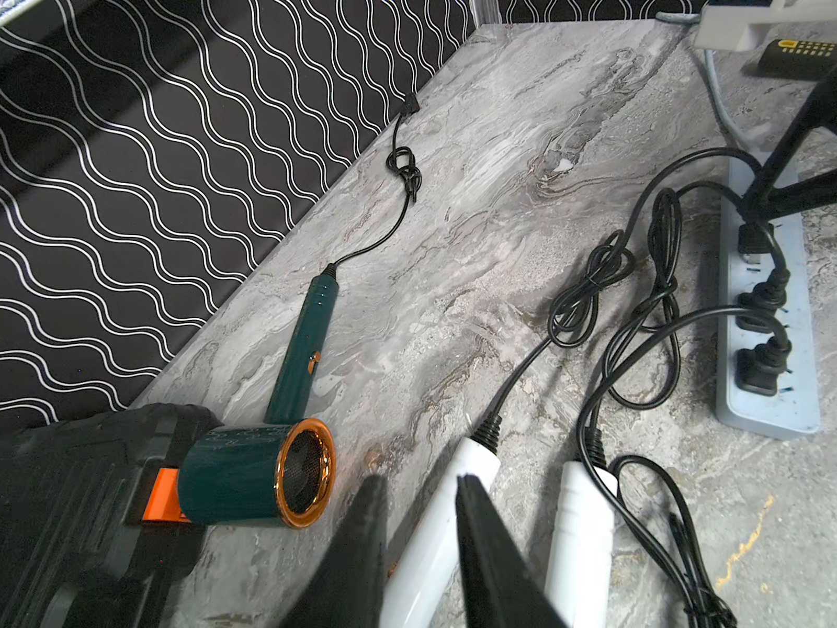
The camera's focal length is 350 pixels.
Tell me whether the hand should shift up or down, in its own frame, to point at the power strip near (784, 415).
Down.
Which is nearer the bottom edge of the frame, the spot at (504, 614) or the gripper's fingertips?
The spot at (504, 614).
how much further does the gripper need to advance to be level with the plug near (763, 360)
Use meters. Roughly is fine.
0.11 m.
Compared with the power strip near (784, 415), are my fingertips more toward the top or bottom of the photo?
Bottom.
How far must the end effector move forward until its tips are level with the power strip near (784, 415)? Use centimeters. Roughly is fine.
10 cm.
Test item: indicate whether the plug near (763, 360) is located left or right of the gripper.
Right.
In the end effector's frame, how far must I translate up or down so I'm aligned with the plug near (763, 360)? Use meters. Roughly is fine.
Down 0.04 m.
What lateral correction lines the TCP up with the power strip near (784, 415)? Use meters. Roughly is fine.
Right 0.22 m.
